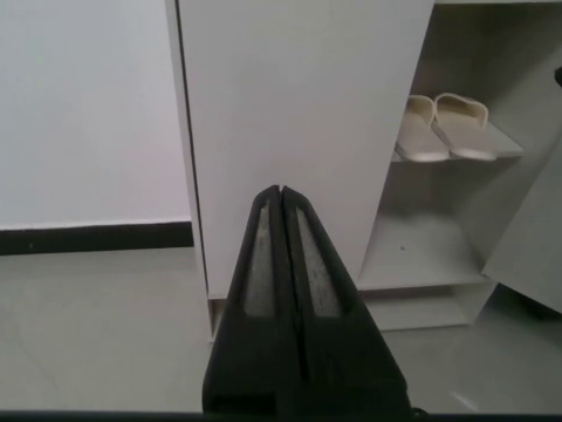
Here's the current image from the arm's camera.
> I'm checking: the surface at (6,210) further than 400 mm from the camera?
Yes.
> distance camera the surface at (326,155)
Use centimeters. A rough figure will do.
~48 cm.
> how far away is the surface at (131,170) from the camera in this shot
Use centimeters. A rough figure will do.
~76 cm.
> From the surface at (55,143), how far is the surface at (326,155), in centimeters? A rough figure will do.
~54 cm.
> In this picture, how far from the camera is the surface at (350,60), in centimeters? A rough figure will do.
~41 cm.
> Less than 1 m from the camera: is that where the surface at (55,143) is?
Yes.
